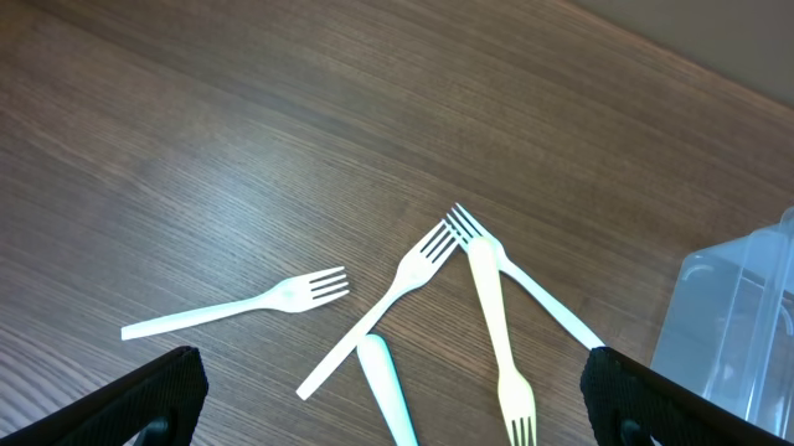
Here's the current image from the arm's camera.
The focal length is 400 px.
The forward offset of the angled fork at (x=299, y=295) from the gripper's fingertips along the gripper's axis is 0.182 m.
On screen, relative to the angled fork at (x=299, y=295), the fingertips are lower.
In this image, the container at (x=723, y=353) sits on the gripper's right.
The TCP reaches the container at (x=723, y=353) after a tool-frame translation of 0.215 m right, 0.120 m down and 0.127 m forward.
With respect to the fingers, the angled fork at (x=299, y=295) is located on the left.
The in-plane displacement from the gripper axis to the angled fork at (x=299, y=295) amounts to 0.075 m left and 0.113 m down.
